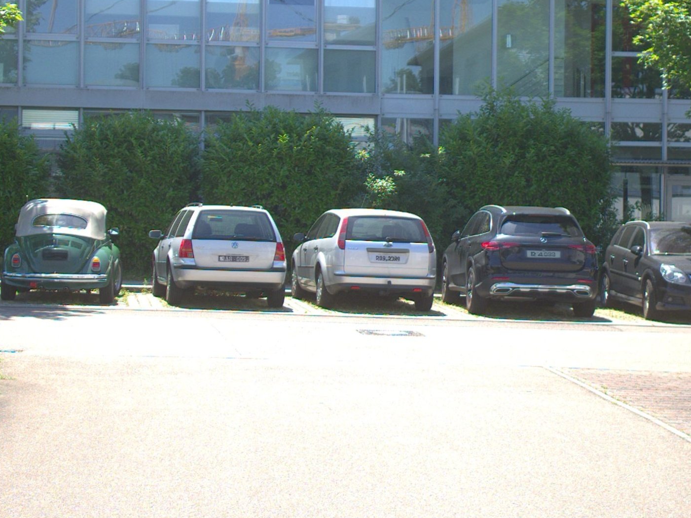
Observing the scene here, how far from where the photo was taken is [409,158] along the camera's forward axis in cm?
3061

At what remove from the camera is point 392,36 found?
34.6 m

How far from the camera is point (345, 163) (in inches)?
1195

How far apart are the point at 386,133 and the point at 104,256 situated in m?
8.69

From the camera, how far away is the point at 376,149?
3002cm

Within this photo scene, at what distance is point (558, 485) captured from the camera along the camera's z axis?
9522 millimetres

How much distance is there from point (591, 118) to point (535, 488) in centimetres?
2626

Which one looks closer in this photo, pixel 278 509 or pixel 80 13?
pixel 278 509

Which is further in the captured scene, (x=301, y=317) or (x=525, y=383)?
(x=301, y=317)

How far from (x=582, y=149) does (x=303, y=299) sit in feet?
22.6

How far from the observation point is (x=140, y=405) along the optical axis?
41.8ft

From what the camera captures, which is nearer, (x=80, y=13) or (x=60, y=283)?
(x=60, y=283)

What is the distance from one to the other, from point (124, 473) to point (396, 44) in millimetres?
25676

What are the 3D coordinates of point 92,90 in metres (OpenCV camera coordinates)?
(-5.00, -3.32, 33.48)

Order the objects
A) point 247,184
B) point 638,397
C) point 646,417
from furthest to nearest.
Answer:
point 247,184
point 638,397
point 646,417

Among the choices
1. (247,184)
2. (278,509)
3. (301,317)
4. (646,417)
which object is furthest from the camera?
(247,184)

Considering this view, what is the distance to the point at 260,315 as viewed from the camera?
23.0 metres

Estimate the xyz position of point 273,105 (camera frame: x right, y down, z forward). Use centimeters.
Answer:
(-144, -307, 3405)

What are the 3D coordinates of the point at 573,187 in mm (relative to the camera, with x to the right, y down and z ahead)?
(4145, -1301, 30657)

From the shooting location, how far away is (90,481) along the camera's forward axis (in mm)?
9389

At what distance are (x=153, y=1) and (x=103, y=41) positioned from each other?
4.25ft

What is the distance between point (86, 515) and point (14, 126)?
21.8 metres

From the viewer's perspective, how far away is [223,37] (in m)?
34.1
